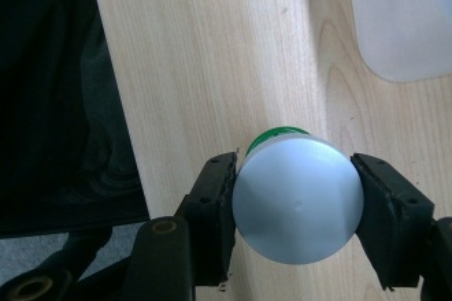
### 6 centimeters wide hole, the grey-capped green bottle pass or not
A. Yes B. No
A

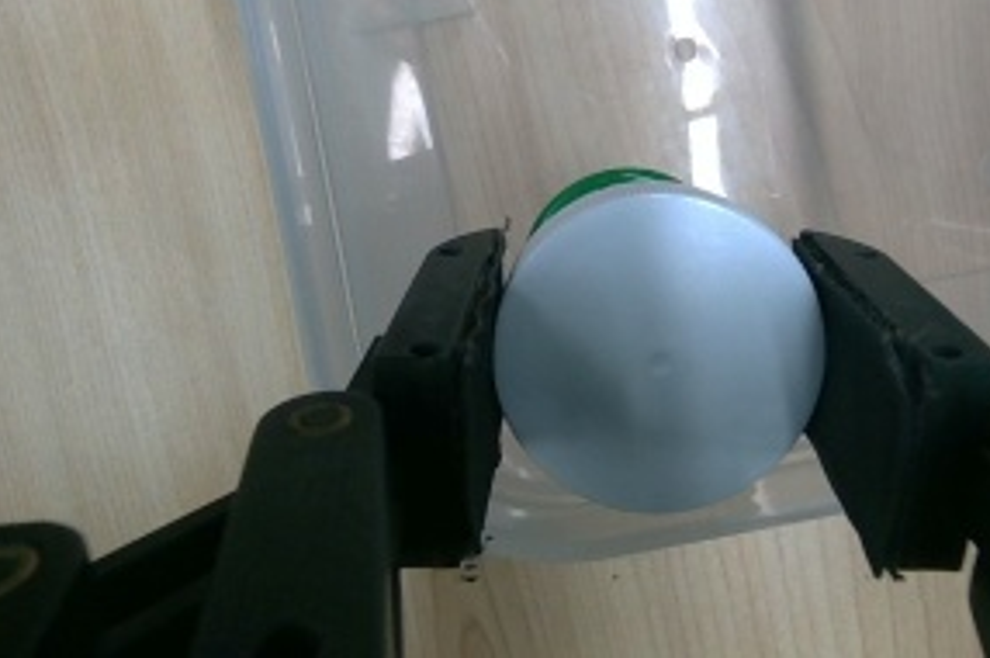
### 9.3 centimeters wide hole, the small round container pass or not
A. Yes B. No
A

